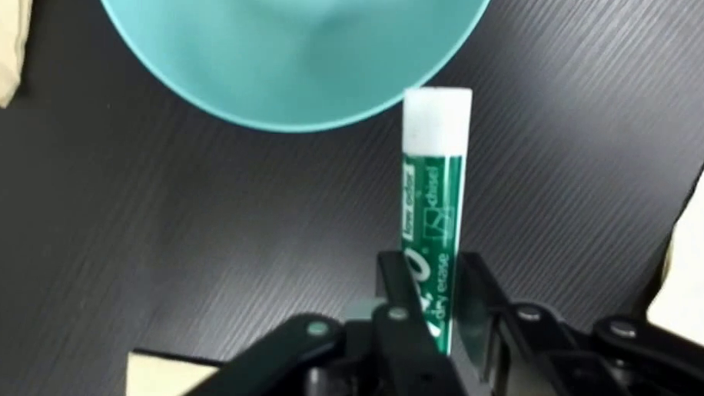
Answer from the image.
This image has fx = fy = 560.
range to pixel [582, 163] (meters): 0.312
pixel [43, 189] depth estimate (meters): 0.331
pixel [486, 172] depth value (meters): 0.316
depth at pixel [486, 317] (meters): 0.132
